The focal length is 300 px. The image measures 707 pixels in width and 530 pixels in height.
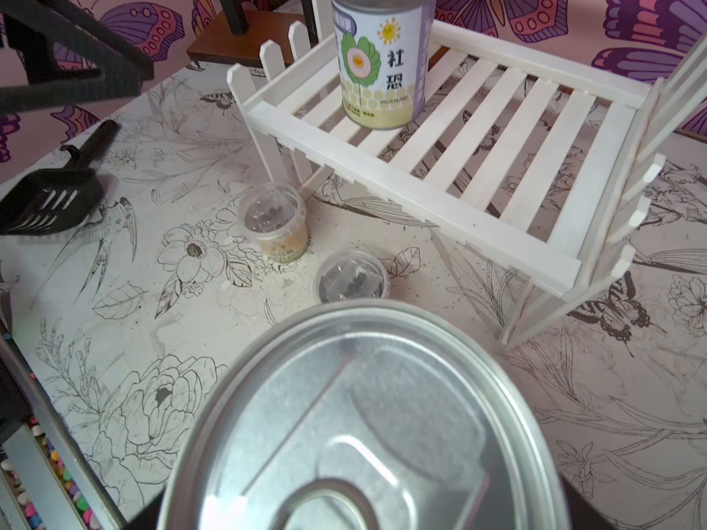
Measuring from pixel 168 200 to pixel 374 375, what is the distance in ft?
1.47

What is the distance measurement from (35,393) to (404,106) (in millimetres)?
440

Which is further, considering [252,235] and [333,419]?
[252,235]

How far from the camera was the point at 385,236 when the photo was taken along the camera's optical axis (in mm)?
361

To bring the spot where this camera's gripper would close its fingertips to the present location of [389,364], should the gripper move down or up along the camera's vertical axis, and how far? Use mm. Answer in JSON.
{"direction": "up", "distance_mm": 28}

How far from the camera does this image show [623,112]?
238 mm

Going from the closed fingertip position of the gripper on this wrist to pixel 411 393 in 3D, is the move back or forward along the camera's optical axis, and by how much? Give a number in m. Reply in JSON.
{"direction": "back", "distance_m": 0.031}

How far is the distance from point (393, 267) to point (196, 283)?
23.0cm

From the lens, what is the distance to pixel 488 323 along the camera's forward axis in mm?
302

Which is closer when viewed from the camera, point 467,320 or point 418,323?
point 418,323

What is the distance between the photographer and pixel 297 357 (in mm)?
70

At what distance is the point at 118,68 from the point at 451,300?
30.4 centimetres

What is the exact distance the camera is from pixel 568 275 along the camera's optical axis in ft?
0.55

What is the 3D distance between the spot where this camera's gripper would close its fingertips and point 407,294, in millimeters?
236

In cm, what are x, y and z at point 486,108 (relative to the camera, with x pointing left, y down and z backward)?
(-11.7, -12.8, -25.4)

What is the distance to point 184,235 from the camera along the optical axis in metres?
0.39

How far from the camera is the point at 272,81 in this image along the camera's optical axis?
0.27m

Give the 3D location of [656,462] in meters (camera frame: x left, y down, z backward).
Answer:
(-0.254, 0.154, -0.237)

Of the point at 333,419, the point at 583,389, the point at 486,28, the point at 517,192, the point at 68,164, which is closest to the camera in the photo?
the point at 333,419

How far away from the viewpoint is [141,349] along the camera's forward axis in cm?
33.0

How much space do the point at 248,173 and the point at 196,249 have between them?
12.2cm

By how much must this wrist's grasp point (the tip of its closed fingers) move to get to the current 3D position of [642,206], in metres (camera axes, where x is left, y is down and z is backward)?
(-0.148, -0.079, -0.054)

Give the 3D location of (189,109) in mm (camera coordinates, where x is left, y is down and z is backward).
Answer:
(269, -240, -506)

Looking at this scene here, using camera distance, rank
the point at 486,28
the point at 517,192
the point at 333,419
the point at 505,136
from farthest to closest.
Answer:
the point at 486,28
the point at 505,136
the point at 517,192
the point at 333,419

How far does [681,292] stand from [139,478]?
553 mm

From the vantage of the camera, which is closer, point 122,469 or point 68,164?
point 122,469

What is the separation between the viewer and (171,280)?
0.36 metres
